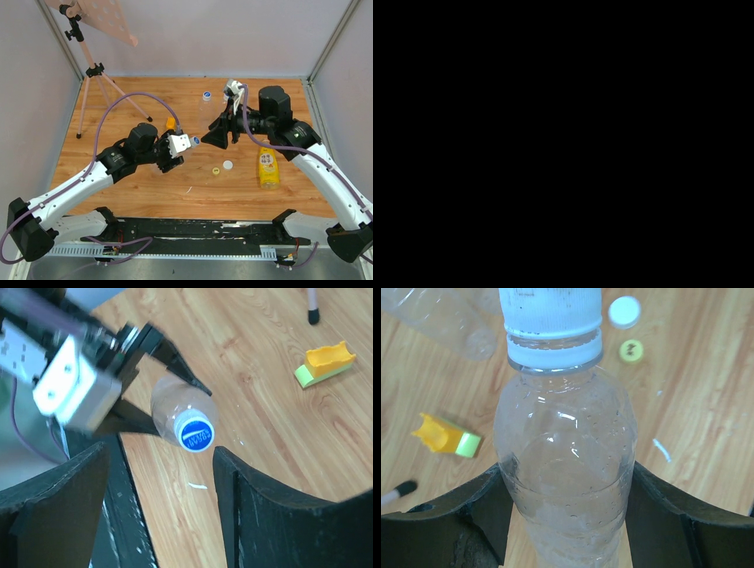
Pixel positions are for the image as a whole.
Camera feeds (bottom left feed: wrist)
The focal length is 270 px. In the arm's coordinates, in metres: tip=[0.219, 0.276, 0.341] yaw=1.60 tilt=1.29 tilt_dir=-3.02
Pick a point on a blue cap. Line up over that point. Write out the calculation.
Blue cap: pixel (194, 432)
Spot straight below the gripper: (235, 502)
Gap right in the image ~ 0.005 m, after correcting for the viewing angle (in raw pixels, the point is left of the landing spot)
Gap up in the image ~ 0.030 m
Image right, in the arm's axes = (cos(yaw), sin(yaw)) = (cos(1.60), sin(1.60)) = (-0.029, 1.000)
Image up, in the arm's axes = (-sin(yaw), cos(yaw)) = (-1.000, -0.029)
Move = gap right * image right + gap up * image up = 0.005 * (-0.029, 1.000) + 0.030 * (-1.000, -0.029) = (-0.030, 0.004) m
Goal = tip + move = (0.219, 0.276) + (-0.030, 0.004) = (0.189, 0.280) m
Length of the move = sqrt((-0.030)**2 + 0.004**2) = 0.030 m
Lined up before moving (within 0.02 m)? 0.030 >= 0.02, so no
